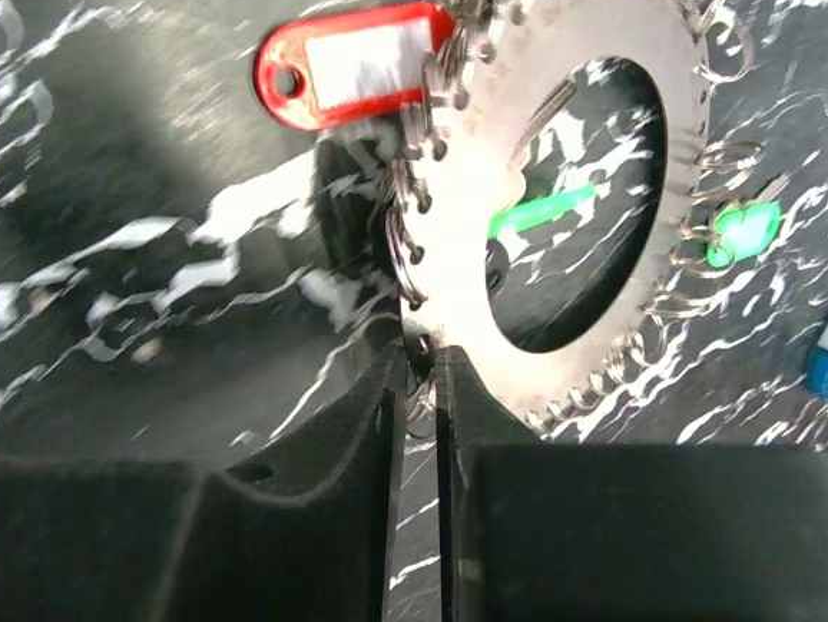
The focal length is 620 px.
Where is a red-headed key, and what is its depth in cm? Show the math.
Position in the image: (338, 62)
Edge pixels: (256, 83), (424, 55)
Size in pixels = √((424 − 256)² + (83 − 55)²) = 170 px
Physical size ≈ 3.8 cm
Depth = focal length × physical size / size in pixels = 620 × 3.8 / 170 = 13.9 cm
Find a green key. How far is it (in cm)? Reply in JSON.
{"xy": [744, 227], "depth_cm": 24.7}
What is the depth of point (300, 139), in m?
0.138
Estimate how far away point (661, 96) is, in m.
0.191
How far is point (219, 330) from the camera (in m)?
0.143
